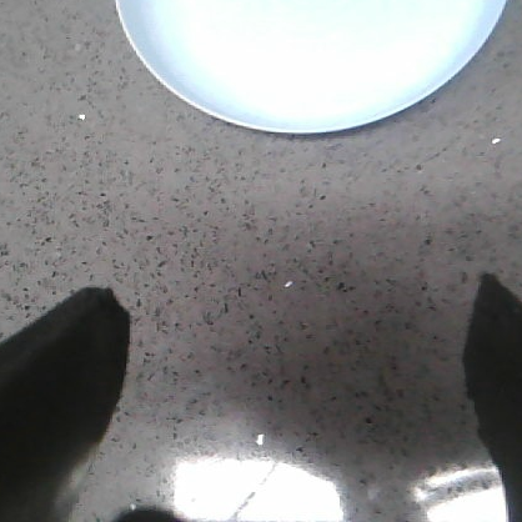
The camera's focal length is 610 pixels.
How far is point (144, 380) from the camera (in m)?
0.25
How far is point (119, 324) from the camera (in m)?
0.11
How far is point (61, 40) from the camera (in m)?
0.31
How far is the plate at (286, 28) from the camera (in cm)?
27.4
